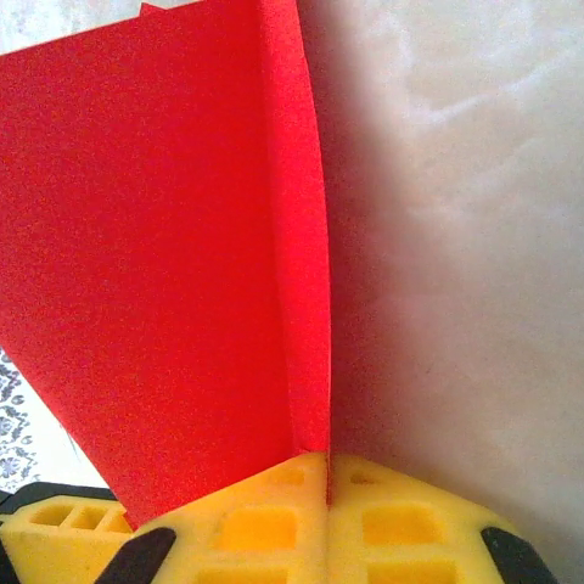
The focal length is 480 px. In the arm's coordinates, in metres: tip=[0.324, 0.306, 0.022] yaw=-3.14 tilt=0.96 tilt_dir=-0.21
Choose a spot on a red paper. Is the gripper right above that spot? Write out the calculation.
Red paper: pixel (130, 218)
Spot straight below the gripper: (369, 457)
Offset right in the picture ~ -0.040 m
Offset up in the picture ~ 0.048 m
Picture right, in the arm's axes = (cos(yaw), sin(yaw)) = (cos(-3.14), sin(-3.14)) = (-1.000, -0.002)
Picture up, in the arm's axes = (-sin(yaw), cos(yaw)) = (0.002, -1.000)
Move = offset right * picture right + offset up * picture up = -0.040 * (-1.000, -0.002) + 0.048 * (0.002, -1.000) = (0.040, -0.048) m
New position = tip + move = (0.324, 0.306) + (0.040, -0.048) = (0.364, 0.258) m
Distance to move = sqrt(0.040**2 + (-0.048)**2) = 0.062 m
Lined up (within 0.02 m)? 0.062 >= 0.02, so no
